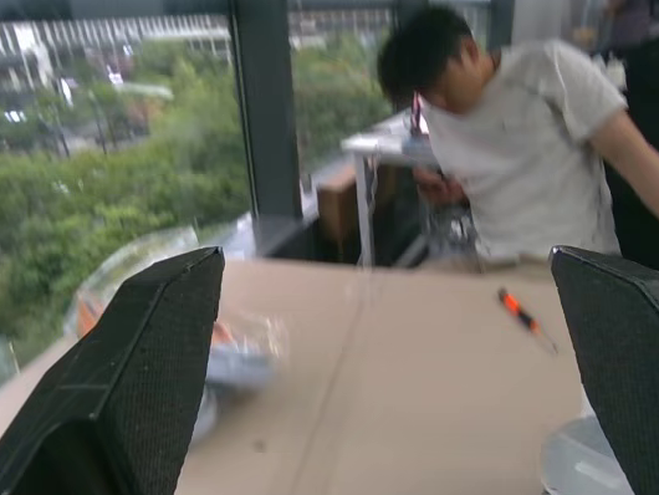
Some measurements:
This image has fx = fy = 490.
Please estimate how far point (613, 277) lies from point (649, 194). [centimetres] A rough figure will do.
107 cm

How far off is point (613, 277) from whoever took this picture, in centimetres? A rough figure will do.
8 cm

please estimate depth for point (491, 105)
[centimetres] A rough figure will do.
103 cm

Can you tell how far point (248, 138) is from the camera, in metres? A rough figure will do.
1.38 m

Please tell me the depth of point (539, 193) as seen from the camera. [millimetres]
1062 mm

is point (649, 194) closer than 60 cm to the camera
No

